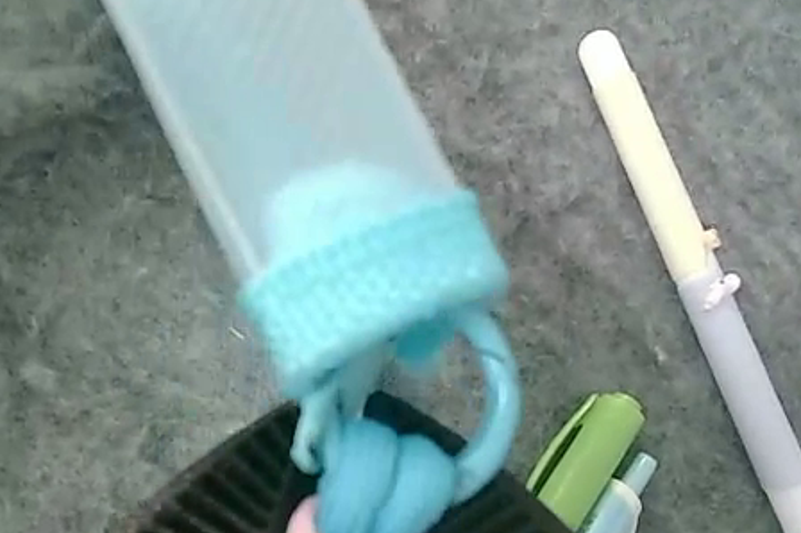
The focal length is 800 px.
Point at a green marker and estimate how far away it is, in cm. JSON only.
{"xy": [578, 464], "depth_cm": 19.2}
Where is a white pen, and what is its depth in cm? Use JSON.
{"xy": [689, 247], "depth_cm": 21.0}
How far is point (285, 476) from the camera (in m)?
0.109
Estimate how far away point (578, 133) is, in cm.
22.2
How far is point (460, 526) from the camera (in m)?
0.101
